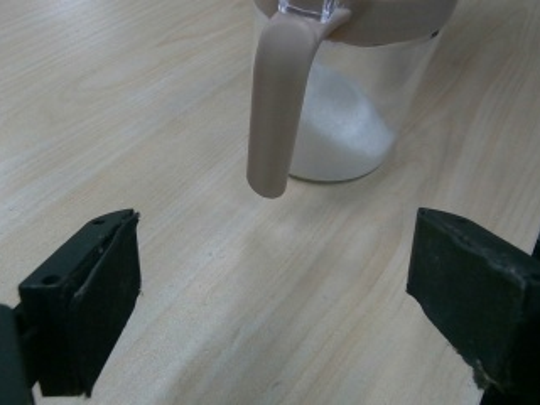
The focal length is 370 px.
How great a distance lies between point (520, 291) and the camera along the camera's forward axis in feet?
0.22

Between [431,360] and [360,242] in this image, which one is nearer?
[431,360]

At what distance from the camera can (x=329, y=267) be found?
16.4 centimetres

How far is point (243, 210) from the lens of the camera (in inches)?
7.09

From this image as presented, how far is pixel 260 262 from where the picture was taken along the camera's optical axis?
0.534 ft

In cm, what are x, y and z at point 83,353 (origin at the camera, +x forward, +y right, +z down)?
(6.6, -3.5, 2.8)

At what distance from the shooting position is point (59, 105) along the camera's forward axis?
22.0 centimetres

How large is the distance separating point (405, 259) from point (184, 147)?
0.419 ft

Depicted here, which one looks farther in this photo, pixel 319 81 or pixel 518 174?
pixel 518 174

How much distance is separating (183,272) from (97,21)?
245 millimetres

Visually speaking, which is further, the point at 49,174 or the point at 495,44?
the point at 495,44

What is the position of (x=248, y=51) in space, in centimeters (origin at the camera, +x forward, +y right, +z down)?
(27.1, -1.6, -11.2)

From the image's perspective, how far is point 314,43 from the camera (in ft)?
0.37

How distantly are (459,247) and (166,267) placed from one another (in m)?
0.12

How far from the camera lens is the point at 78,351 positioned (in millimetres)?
64

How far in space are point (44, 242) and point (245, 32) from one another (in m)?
0.21

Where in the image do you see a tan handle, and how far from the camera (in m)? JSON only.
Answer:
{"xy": [274, 102], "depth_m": 0.122}

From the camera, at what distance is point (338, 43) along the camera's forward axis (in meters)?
0.13
